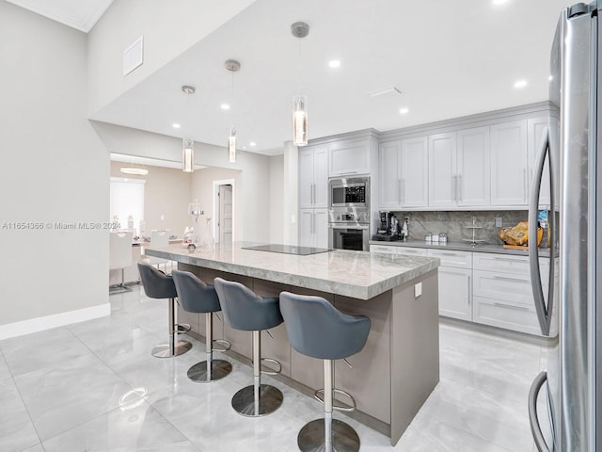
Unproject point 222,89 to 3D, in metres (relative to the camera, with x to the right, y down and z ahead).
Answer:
(-0.80, -1.38, 3.07)

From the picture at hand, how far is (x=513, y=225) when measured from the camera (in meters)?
3.82

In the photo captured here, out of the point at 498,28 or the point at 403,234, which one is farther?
the point at 403,234

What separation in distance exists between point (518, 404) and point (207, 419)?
2148 millimetres

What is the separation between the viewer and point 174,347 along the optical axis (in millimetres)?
2934

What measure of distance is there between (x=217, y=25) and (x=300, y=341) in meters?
2.08

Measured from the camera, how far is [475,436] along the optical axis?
184 cm

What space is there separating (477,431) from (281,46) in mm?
2925

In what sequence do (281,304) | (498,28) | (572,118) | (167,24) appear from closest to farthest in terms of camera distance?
(572,118) → (281,304) → (498,28) → (167,24)

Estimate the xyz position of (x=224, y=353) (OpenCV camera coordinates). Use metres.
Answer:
(-0.73, 1.22, 2.90)

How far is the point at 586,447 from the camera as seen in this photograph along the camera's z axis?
708mm

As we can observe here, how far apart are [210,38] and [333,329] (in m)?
2.11

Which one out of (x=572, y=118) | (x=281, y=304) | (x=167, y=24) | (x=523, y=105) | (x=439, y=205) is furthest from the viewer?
(x=439, y=205)

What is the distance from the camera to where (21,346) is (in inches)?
125

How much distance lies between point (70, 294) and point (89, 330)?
0.63 m

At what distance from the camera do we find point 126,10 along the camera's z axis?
3.08 meters

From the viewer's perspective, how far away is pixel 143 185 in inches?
325

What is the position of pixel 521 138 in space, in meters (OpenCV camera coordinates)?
(2.52, -0.99, 3.46)

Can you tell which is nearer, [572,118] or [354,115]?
[572,118]

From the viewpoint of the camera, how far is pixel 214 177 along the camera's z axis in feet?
27.6

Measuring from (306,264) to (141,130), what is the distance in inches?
152

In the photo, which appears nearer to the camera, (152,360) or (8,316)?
(152,360)

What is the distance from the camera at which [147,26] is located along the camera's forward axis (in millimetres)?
2746
